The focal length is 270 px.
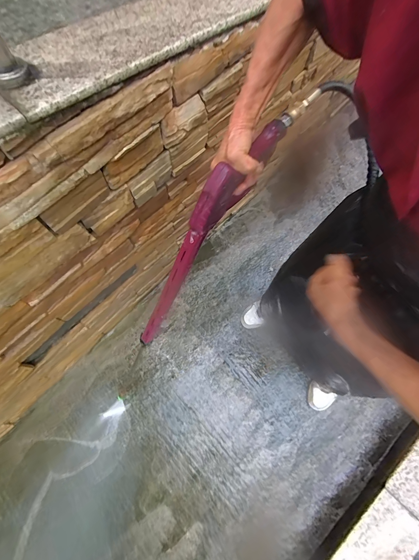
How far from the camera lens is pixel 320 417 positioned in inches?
42.80

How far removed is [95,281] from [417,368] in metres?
0.807

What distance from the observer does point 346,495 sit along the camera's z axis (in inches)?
39.95

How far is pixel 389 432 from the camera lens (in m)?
1.061

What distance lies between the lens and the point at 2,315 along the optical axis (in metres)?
0.655

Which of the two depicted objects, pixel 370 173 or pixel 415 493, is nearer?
pixel 370 173

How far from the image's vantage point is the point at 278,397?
1118 mm

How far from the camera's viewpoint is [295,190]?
4.691 ft

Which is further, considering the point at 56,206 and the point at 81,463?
the point at 81,463

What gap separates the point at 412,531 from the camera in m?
0.880

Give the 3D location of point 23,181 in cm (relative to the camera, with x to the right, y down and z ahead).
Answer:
(-31.1, -16.3, 45.5)

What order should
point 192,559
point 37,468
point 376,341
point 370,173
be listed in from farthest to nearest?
1. point 37,468
2. point 192,559
3. point 370,173
4. point 376,341

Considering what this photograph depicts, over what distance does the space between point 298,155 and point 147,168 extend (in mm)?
1106

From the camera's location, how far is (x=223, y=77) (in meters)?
0.640

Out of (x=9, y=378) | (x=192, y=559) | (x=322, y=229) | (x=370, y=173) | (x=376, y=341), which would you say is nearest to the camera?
(x=376, y=341)

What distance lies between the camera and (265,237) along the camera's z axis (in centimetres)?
130.6

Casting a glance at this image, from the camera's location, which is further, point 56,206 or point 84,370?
point 84,370

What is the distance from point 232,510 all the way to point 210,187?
114.7 centimetres

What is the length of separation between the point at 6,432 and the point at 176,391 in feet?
2.290

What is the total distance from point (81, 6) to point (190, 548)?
6.075ft

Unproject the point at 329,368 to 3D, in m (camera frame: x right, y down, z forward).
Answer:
(0.361, 0.267, 0.825)

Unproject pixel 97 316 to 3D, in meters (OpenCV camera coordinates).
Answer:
(-0.420, 0.135, 1.019)

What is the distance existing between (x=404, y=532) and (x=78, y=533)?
1.144 metres
